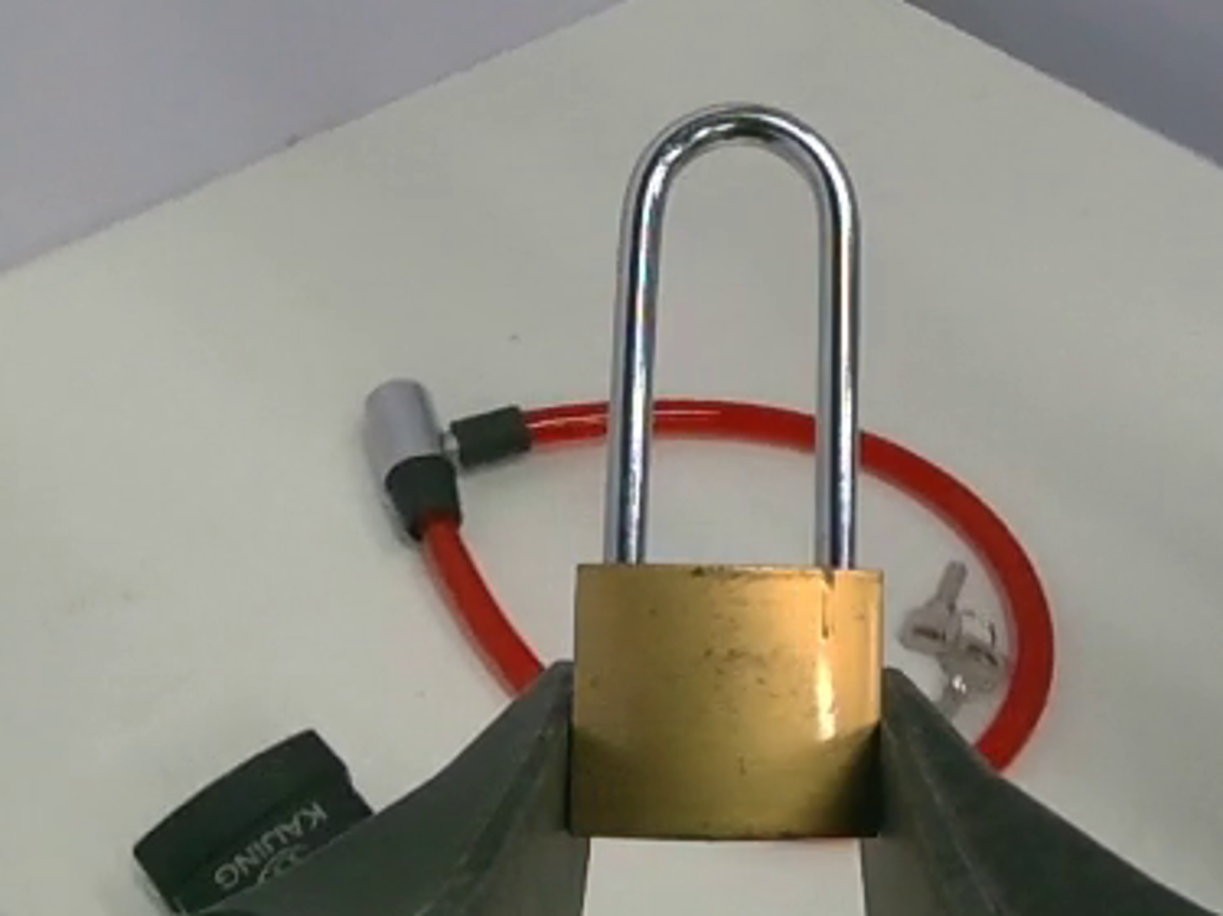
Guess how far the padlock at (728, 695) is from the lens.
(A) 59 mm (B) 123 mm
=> B
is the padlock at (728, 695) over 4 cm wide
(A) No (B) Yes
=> A
